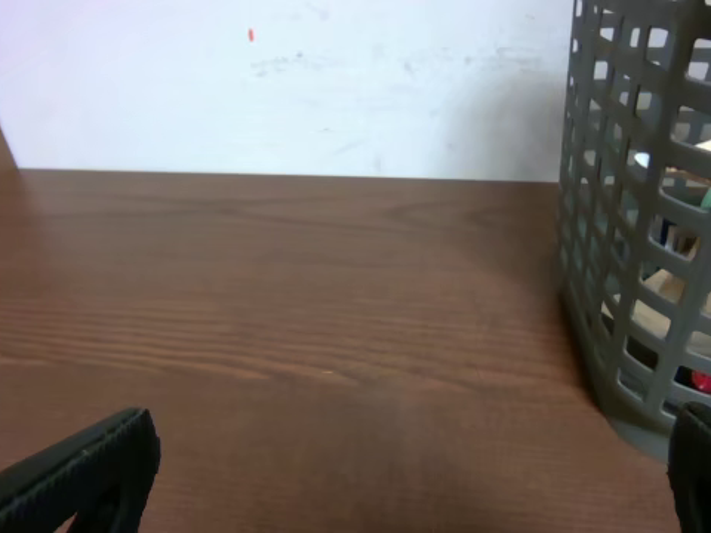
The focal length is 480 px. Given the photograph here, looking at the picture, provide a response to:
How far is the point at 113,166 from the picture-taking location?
2.135ft

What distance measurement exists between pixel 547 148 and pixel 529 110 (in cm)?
5.3

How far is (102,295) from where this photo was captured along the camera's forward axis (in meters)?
0.415

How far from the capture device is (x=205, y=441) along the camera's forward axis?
0.286 metres

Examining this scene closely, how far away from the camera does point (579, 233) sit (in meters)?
0.300

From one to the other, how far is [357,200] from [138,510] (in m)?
0.476

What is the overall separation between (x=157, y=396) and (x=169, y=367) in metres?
0.026

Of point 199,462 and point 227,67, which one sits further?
point 227,67

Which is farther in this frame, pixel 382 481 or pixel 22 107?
pixel 22 107

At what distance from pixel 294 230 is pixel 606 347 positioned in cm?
32.7

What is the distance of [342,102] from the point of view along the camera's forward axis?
0.567 m

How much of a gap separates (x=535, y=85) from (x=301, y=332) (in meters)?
0.386

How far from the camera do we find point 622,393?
0.249 meters

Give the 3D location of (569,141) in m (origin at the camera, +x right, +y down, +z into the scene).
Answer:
(0.145, -0.085, 0.318)

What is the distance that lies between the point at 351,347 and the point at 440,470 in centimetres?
11.3

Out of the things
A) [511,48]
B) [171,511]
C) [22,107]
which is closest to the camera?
[171,511]

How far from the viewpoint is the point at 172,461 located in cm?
27.6

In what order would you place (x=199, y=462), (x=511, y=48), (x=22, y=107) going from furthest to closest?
(x=22, y=107), (x=511, y=48), (x=199, y=462)

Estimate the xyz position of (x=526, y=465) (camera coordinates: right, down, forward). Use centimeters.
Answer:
(9.5, 11.1, 26.1)

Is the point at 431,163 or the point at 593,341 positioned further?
the point at 431,163

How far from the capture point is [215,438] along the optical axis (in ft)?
0.943

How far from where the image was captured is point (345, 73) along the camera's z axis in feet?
1.795

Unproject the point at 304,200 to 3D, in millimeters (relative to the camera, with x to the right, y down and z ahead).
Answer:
(-58, -76, 557)
